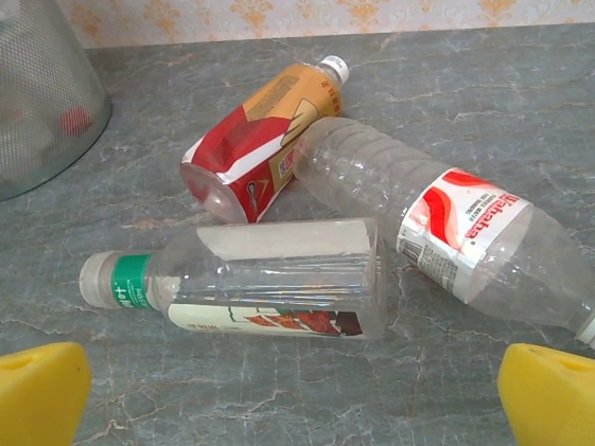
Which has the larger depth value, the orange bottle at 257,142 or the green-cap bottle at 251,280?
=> the orange bottle
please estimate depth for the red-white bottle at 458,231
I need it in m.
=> 0.226 meters
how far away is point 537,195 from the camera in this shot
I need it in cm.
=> 29.8 centimeters
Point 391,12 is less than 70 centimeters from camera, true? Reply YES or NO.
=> YES
